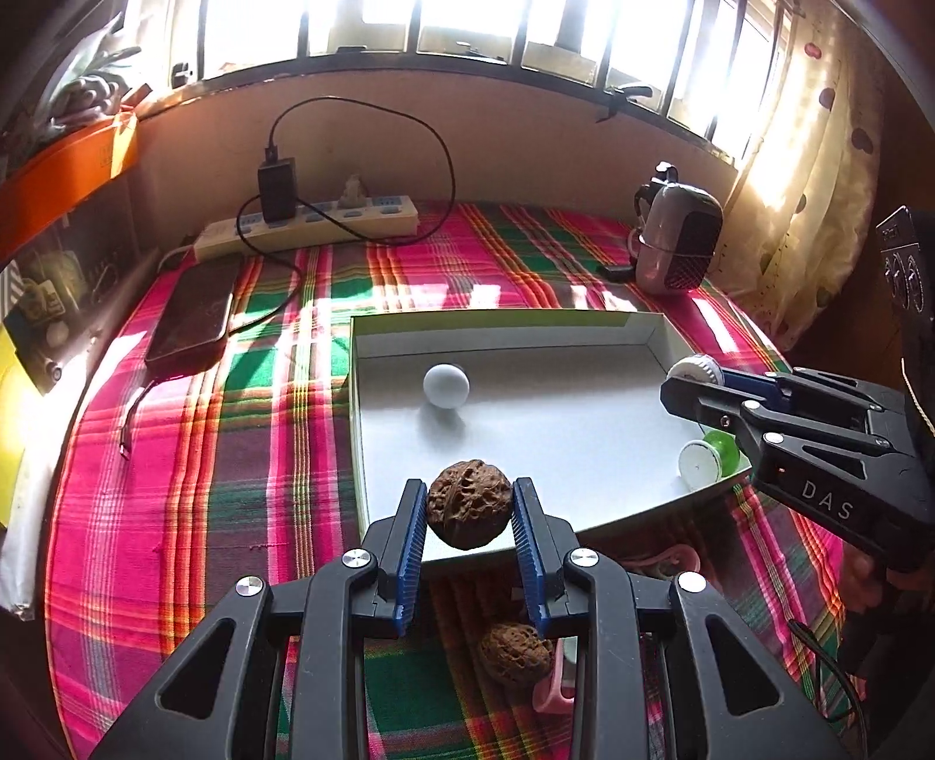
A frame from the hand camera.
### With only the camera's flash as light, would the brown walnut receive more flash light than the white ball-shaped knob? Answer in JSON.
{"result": "yes"}

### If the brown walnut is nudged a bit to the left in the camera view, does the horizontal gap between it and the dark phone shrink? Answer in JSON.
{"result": "yes"}

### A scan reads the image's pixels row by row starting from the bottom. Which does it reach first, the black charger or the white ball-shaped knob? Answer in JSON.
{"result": "the white ball-shaped knob"}

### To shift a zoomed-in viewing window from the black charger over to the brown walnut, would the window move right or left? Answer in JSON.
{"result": "right"}

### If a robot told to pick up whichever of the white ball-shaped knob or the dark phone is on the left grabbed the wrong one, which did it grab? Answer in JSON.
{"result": "the white ball-shaped knob"}

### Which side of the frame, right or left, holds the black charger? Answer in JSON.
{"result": "left"}

